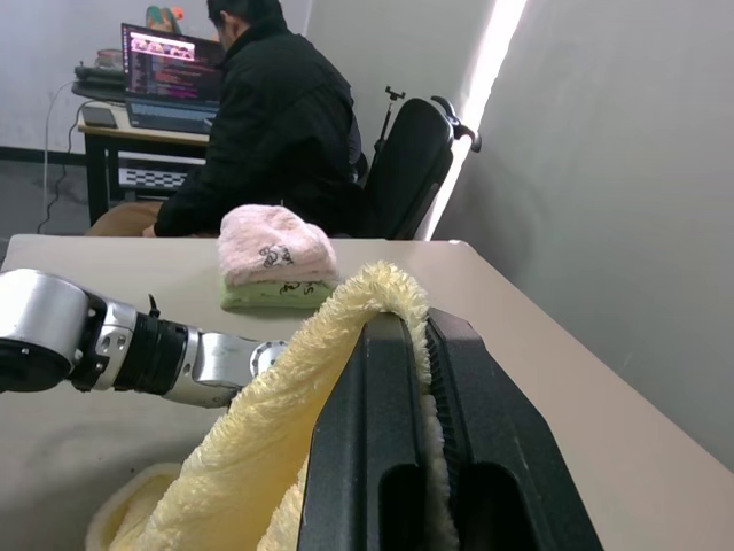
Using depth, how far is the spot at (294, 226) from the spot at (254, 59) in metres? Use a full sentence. The actual distance between the spot at (294, 226) and the spot at (254, 59) is close to 0.531 m.
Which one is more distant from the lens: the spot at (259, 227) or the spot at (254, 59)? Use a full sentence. Comparing how far the spot at (259, 227) and the spot at (254, 59) are from the camera, the farther is the spot at (254, 59).
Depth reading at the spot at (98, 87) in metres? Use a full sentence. The spot at (98, 87) is at a depth of 1.217 m.
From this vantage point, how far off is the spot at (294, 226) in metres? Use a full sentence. Relative to the camera, the spot at (294, 226) sits at a depth of 0.587 m.
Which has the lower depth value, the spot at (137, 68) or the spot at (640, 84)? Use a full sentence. The spot at (137, 68) and the spot at (640, 84) differ in depth, and the closer of them is the spot at (640, 84).
